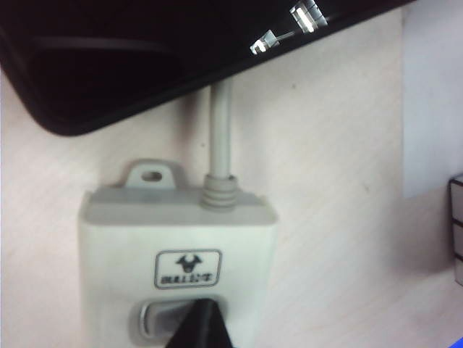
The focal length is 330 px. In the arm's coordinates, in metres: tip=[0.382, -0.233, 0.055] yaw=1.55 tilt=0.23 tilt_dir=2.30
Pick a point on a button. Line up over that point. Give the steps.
Button: at (156, 319)
Where the gripper would land: (204, 298)
Offset right in the image ≈ -0.014 m
Offset up in the image ≈ -0.003 m
Image right, in the arm's axes = (cos(yaw), sin(yaw)) = (cos(1.55), sin(1.55)) = (0.021, 1.000)
Image up, in the arm's axes = (-sin(yaw), cos(yaw)) = (-1.000, 0.021)
Move = offset right × image right + offset up × image up = -0.014 × (0.021, 1.000) + (-0.003) × (-1.000, 0.021) = (0.003, -0.014) m
Target = tip + move = (0.382, -0.233) + (0.003, -0.014) = (0.385, -0.247) m
Distance to move = √(0.003² + (-0.014)²) = 0.014 m
Already lined up (within 0.02 m)? 0.014 < 0.02, so yes
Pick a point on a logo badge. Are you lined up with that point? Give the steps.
Logo badge: at (188, 270)
Where the gripper would land: (204, 298)
Offset right in the image ≈ -0.004 m
Offset up in the image ≈ 0.011 m
Image right, in the arm's axes = (cos(yaw), sin(yaw)) = (cos(1.55), sin(1.55)) = (0.021, 1.000)
Image up, in the arm's axes = (-sin(yaw), cos(yaw)) = (-1.000, 0.021)
Move = offset right × image right + offset up × image up = -0.004 × (0.021, 1.000) + 0.011 × (-1.000, 0.021) = (-0.011, -0.004) m
Target = tip + move = (0.382, -0.233) + (-0.011, -0.004) = (0.371, -0.237) m
Distance to move = √((-0.011)² + (-0.004)²) = 0.012 m
Lined up (within 0.02 m)? 0.012 < 0.02, so yes
